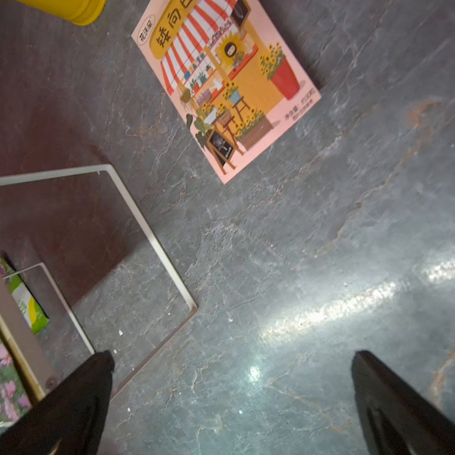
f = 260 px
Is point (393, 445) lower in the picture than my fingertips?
yep
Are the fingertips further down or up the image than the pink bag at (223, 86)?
down
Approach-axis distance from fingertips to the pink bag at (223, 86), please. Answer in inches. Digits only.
7.8
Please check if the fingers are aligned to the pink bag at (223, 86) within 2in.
nope
